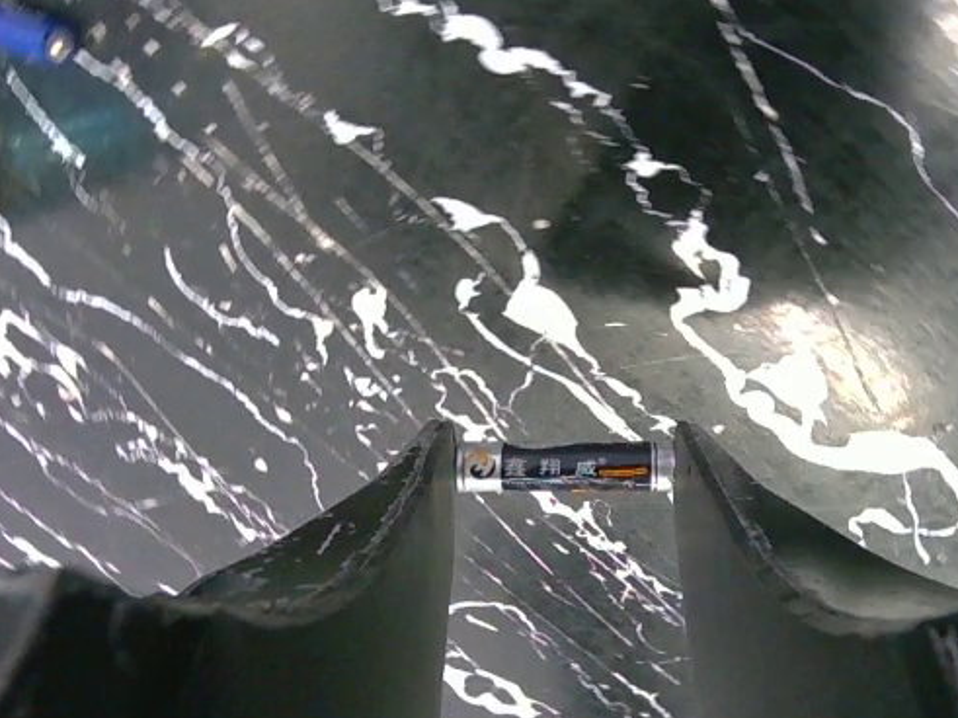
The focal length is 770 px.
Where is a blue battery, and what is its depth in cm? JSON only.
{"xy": [8, 28], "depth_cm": 18.1}
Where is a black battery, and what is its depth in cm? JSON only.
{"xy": [564, 465], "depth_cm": 15.1}
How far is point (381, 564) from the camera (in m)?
0.084
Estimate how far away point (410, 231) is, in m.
0.186
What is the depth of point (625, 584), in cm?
22.5
